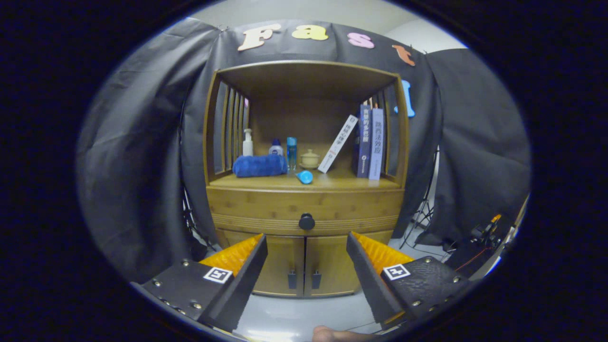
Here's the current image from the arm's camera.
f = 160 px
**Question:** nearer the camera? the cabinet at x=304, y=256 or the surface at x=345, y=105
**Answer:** cabinet at x=304, y=256

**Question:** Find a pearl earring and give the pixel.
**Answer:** Not in this picture

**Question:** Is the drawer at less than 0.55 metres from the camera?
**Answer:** Yes

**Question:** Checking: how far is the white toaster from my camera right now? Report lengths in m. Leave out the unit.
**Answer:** No white toaster in this image

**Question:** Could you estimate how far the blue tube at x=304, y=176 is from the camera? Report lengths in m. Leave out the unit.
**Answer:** 0.375

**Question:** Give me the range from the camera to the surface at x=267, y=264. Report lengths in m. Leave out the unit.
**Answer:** 0.396

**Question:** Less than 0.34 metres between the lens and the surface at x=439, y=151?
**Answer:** No

